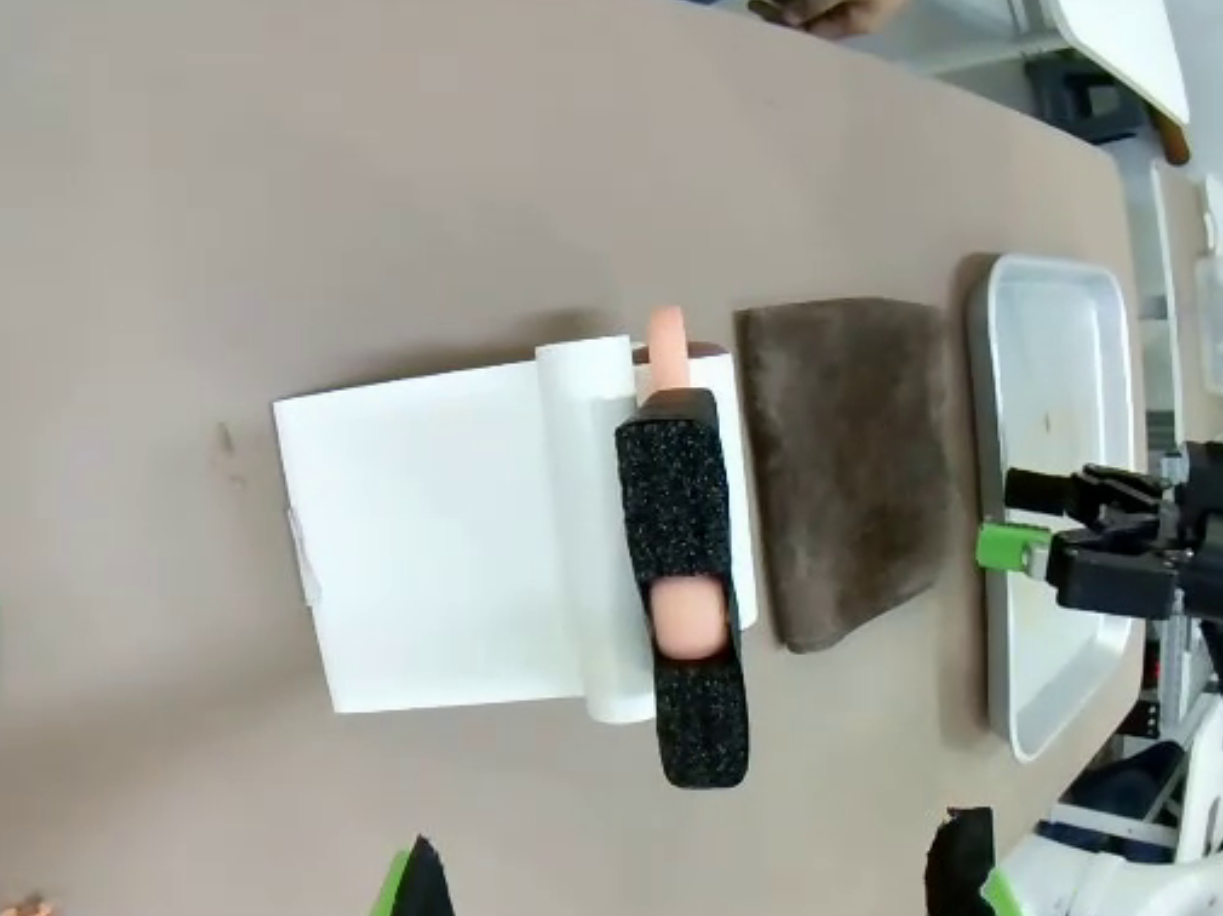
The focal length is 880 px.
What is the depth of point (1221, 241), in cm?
166.1
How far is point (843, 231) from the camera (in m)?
0.43
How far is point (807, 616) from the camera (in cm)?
41.9
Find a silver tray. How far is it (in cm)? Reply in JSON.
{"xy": [1044, 316], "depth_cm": 60.4}
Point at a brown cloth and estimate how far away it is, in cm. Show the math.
Position in the image: (841, 374)
Edge pixels: (839, 301), (856, 626)
Size in the image = sqrt((856 - 839)**2 + (626 - 301)**2) = 325 px
Physical size ~ 16.7 cm
Distance from the camera = focal length * physical size / size in the image = 880 * 16.7 / 325 = 45.2 cm
